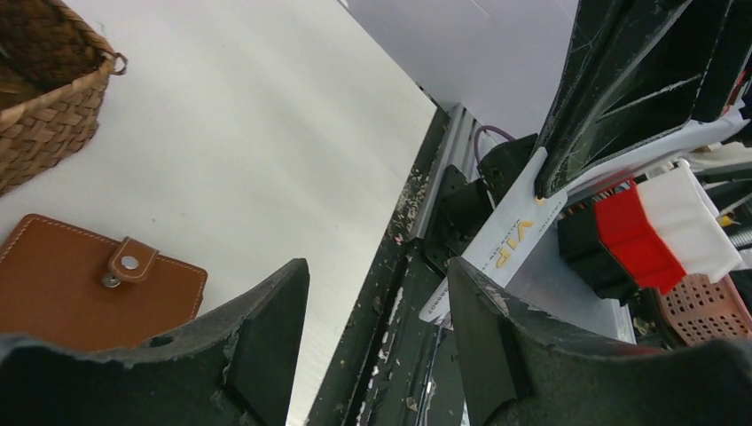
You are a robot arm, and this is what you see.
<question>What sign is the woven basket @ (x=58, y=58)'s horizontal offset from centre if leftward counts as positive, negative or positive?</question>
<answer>positive</answer>
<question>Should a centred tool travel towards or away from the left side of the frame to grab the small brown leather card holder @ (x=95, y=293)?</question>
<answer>towards</answer>
